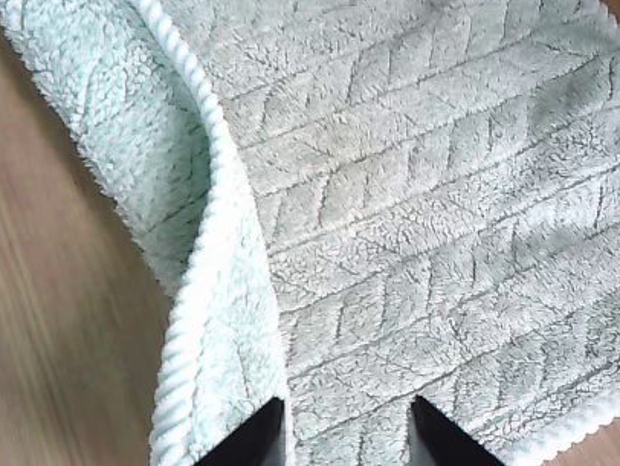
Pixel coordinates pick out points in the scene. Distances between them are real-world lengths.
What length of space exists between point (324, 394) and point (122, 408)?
0.218ft

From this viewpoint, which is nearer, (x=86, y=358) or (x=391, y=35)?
(x=86, y=358)

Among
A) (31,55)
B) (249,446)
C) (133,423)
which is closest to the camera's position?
(249,446)

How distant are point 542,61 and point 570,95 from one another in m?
0.018

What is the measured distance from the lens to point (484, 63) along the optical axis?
0.277 m

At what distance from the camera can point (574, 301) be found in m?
0.247

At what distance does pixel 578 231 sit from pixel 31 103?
20.8cm

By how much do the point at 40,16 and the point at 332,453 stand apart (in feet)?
0.632

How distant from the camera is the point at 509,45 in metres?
0.281

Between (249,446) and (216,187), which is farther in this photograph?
(216,187)

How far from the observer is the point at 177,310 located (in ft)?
0.666

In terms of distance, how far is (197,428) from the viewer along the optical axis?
0.621ft

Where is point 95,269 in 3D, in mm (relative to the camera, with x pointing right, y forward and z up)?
(-74, 242, -13)

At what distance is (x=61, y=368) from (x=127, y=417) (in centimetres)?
2.7

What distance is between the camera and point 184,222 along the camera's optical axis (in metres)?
0.238

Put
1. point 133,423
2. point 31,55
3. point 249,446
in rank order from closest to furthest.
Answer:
1. point 249,446
2. point 133,423
3. point 31,55

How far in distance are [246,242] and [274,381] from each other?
0.047 meters

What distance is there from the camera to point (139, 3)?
10.38 inches

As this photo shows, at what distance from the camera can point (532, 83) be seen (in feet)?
0.905

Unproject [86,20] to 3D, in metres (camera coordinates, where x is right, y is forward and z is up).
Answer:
(-0.083, 0.266, 0.078)

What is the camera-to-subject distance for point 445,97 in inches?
10.52

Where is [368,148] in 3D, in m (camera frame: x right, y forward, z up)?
(0.022, 0.256, 0.031)

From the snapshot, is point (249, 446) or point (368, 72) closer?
point (249, 446)
